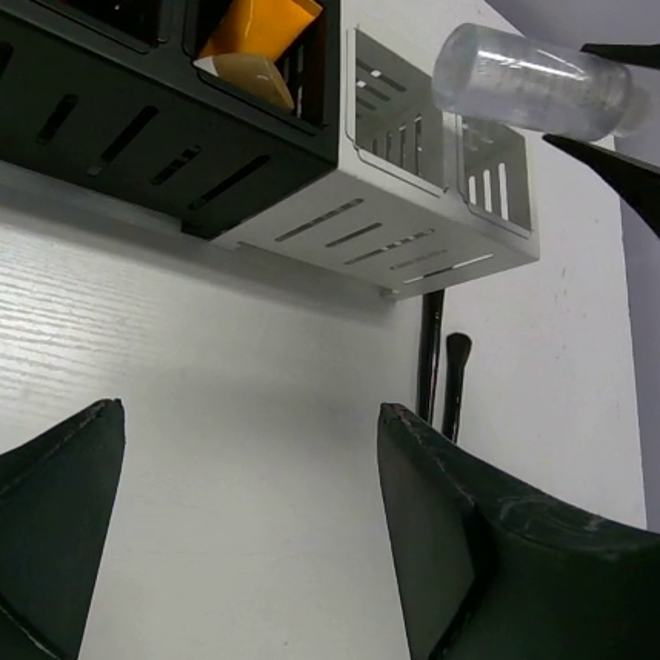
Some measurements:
Tell me how much farther the gripper must advance to line up with the orange tube at (259, 25). [meters] No need to be exact.
Answer:
0.24 m.
The bottle at (528, 77) closer than 0.43 m to the fingertips? Yes or no?
Answer:
Yes.
